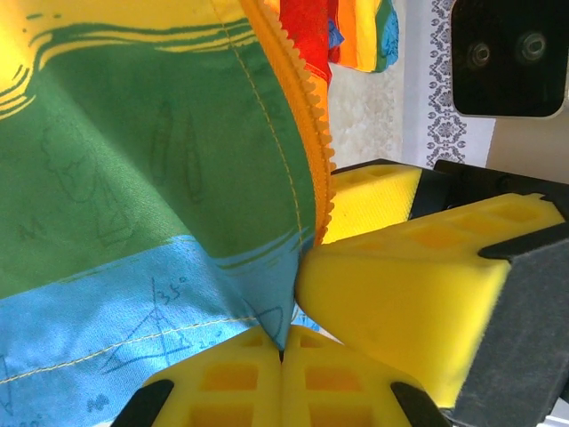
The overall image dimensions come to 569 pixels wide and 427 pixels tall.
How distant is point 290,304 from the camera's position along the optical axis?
89 millimetres

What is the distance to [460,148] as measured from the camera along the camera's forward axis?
0.68 meters

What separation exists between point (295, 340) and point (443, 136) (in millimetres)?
711

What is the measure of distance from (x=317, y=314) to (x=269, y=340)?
13 mm

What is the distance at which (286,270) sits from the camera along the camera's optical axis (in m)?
0.09

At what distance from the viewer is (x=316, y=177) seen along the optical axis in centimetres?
9.0

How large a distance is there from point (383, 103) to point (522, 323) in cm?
52.8

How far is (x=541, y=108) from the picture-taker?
10.6 centimetres

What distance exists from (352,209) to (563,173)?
72 millimetres

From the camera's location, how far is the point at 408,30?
2.274ft

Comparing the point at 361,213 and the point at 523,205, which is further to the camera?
the point at 361,213

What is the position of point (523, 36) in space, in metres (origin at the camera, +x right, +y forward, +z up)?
(0.074, 0.104, 0.054)

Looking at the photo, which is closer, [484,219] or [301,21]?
[484,219]

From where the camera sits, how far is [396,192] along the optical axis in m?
0.12

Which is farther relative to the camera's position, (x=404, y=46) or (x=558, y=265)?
(x=404, y=46)

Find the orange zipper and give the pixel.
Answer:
[298,98]

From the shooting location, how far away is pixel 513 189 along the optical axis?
4.83 inches

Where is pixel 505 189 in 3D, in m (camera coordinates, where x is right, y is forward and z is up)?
(0.082, 0.125, 0.010)
